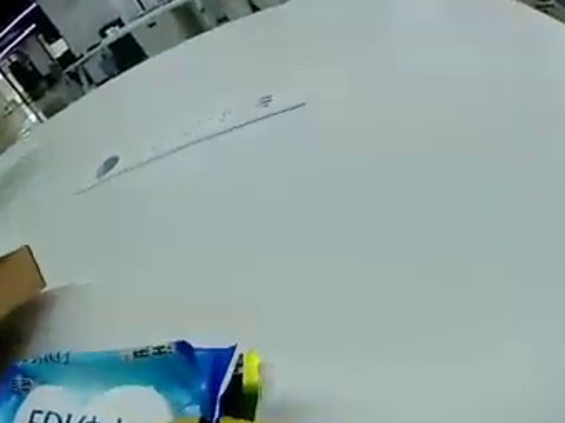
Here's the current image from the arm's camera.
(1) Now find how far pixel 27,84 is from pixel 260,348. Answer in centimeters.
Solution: ~621.0 centimeters
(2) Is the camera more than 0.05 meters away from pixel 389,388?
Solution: Yes
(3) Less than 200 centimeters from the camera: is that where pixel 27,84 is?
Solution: No
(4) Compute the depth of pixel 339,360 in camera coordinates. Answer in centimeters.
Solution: ~15.0 centimeters
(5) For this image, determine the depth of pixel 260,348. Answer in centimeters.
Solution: ~16.5 centimeters
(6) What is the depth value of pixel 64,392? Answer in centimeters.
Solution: ~13.3 centimeters
